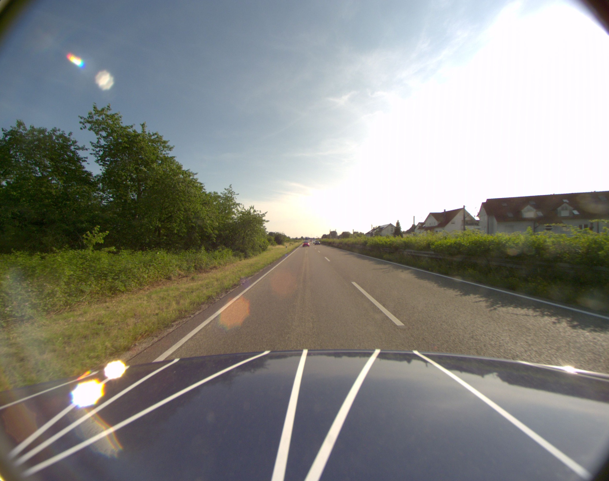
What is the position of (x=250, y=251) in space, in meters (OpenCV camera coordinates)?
(-5.82, 0.88, 22.69)

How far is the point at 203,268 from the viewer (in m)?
14.0

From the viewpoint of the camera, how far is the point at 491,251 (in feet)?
24.4

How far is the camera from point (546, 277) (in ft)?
18.5

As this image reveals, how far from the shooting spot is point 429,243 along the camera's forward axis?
11.9 meters

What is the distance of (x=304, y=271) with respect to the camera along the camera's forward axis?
37.7 ft

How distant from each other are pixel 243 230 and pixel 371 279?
663 inches

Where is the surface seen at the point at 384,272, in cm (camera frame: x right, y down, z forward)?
(383, 143, 1035)

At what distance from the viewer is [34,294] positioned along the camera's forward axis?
5.69 meters

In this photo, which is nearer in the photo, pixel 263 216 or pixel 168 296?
pixel 168 296

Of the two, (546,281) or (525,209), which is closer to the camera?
(546,281)

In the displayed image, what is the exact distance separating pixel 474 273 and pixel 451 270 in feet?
2.93

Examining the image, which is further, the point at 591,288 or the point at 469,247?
the point at 469,247

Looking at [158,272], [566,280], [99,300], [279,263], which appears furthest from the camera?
[279,263]

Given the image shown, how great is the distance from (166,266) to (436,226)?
75290mm

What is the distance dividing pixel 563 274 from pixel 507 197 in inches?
2338

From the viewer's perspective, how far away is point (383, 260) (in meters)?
15.7

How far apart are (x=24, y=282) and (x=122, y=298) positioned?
2.39m

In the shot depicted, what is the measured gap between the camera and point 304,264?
48.9ft

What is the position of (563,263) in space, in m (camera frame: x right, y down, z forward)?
(6.29, 0.50, 5.22)

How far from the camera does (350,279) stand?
8978 mm

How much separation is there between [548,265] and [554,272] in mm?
214

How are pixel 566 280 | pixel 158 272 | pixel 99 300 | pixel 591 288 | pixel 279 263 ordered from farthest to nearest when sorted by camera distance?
pixel 279 263 → pixel 158 272 → pixel 99 300 → pixel 566 280 → pixel 591 288
